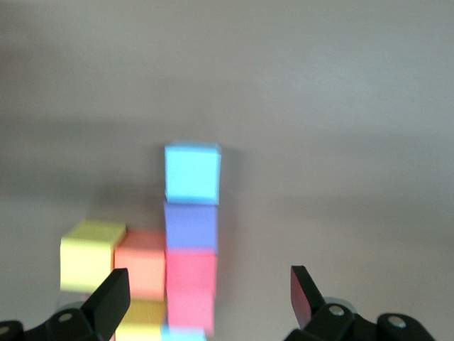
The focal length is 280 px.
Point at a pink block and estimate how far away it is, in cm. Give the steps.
Pixel: (191, 269)
Edge pixels: (166, 271), (216, 273)
Span in the image = √((216 - 166)² + (273 - 271)²) = 50 px
Physical span ≈ 6.2 cm
Distance = focal length · physical span / span in the image = 280 · 6.2 / 50 = 34.7 cm
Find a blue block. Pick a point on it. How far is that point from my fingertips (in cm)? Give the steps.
Where the fingertips would meet: pixel (210, 271), depth ≈ 16.4 cm
Blue block: pixel (193, 163), depth ≈ 30.6 cm
Ahead = object depth - fingertip depth = 30.6 - 16.4 = 14.2 cm
Right of the fingertips ≈ -2.9 cm
Down from the fingertips ≈ -6.8 cm
Straight-line distance = √(ahead² + right² + down²) = √(14.2² + (-2.9)² + (-6.8)²) = 16.0 cm
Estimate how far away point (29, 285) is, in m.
0.415
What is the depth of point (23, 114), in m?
0.353
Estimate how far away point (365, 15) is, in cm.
33.3
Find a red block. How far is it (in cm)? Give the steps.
Pixel: (140, 252)
Edge pixels: (115, 264), (164, 264)
Span in the image = 164 - 115 = 49 px
Physical span ≈ 6.3 cm
Distance = focal length · physical span / span in the image = 280 · 6.3 / 49 = 36.0 cm
